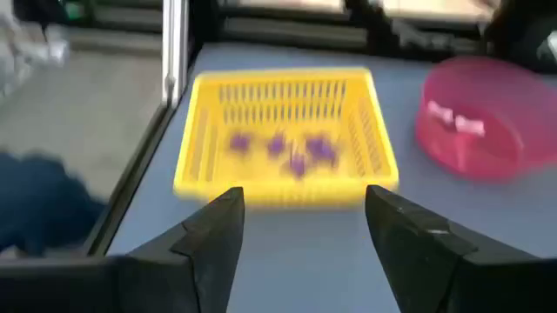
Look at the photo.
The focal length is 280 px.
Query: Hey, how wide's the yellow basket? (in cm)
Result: Just about 15.5cm.
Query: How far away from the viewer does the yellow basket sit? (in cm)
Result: Estimated at 24.2cm.
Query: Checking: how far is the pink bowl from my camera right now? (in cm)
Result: I'd say 26.8cm.
